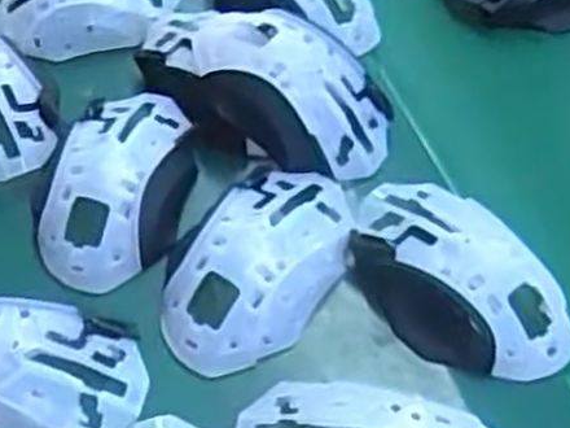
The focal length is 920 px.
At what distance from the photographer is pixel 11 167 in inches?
18.55

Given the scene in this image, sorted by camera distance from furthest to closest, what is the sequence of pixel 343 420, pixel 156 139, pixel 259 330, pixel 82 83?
pixel 82 83
pixel 156 139
pixel 259 330
pixel 343 420

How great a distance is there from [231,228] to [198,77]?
0.327 ft

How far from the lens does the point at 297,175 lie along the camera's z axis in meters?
0.48

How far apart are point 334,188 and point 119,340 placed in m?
0.14

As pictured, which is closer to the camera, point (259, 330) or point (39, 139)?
point (259, 330)

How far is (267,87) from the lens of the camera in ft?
1.54

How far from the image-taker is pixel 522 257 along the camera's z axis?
0.44m

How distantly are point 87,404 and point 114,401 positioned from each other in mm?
12

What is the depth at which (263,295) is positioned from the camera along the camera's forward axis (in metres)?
0.42

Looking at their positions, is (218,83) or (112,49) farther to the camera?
(112,49)

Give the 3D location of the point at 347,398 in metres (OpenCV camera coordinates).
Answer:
(0.026, 0.078, 0.395)

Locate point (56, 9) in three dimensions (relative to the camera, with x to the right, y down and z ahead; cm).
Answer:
(-13.3, -11.9, 52.8)

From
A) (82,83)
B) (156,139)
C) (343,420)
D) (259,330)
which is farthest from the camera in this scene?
(82,83)

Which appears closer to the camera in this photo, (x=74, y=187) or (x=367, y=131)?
(x=74, y=187)

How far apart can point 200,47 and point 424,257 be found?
0.17 meters

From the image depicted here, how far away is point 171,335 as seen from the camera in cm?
43.0

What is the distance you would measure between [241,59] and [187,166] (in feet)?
0.20

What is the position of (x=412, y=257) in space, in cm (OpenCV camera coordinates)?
(5.9, 2.0, 43.5)

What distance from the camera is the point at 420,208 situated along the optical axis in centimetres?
45.6

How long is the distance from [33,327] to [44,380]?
2.6 cm

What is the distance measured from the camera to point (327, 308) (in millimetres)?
453

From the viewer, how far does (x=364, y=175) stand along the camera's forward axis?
494 millimetres
